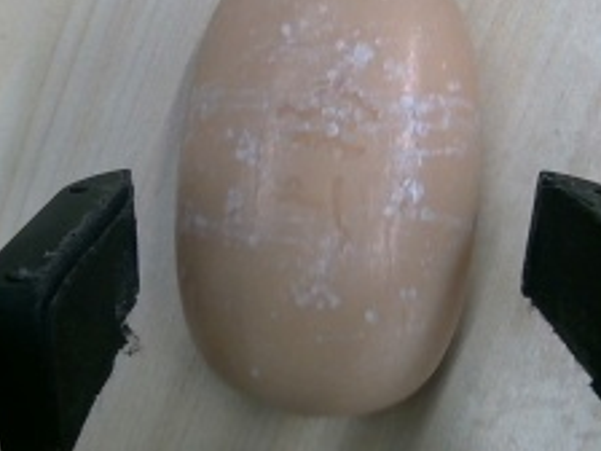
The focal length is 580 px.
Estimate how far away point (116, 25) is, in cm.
13.8
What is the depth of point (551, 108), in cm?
12.6
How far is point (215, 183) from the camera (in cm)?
10.6
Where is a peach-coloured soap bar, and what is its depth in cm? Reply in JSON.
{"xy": [331, 154], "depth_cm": 10.3}
